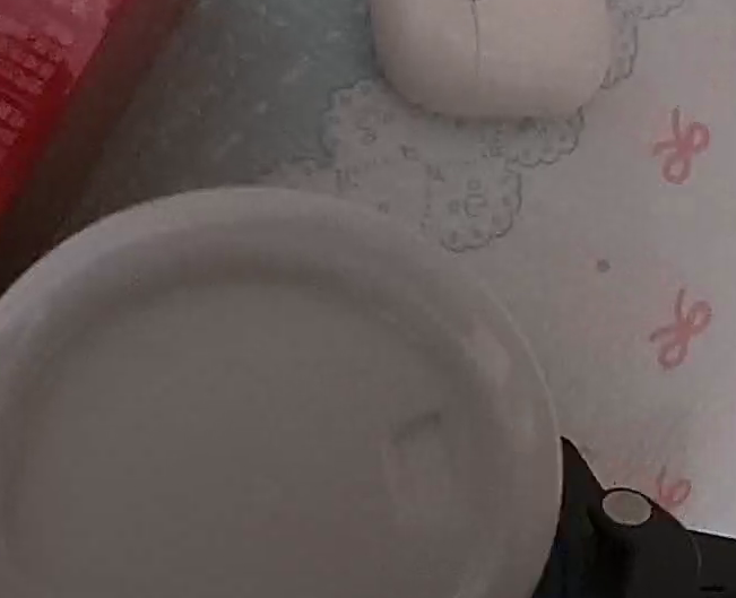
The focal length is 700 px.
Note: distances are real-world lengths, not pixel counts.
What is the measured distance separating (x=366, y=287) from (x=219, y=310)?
0.02 metres

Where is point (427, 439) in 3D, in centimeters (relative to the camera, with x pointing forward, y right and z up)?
(7.9, 0.7, -1.6)

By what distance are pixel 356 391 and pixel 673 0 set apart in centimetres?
10.8

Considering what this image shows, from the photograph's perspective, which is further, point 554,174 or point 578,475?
point 554,174

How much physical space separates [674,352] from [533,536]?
2.47 inches

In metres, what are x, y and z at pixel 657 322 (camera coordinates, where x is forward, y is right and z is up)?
(0.126, 0.056, -0.006)

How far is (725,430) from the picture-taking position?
12.9cm

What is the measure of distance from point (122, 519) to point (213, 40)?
8.3 cm

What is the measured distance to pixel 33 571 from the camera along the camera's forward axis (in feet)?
0.23

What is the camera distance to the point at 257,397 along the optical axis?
0.08 metres

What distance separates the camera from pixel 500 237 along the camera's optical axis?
124mm

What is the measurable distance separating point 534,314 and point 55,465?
8.5 cm

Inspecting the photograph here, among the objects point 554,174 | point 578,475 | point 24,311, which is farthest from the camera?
point 554,174

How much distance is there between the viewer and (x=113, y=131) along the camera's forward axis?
11.3cm

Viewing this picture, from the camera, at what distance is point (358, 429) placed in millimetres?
78

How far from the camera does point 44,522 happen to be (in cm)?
7.1

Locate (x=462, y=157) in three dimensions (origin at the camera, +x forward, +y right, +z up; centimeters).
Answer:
(12.3, 1.7, 2.5)

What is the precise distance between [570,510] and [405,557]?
2.8 centimetres

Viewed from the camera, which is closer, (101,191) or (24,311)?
(24,311)

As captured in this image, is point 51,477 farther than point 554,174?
No

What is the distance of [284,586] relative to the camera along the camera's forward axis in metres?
0.08

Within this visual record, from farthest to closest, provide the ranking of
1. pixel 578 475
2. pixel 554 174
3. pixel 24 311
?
pixel 554 174 > pixel 578 475 > pixel 24 311

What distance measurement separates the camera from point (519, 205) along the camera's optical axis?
0.409 ft
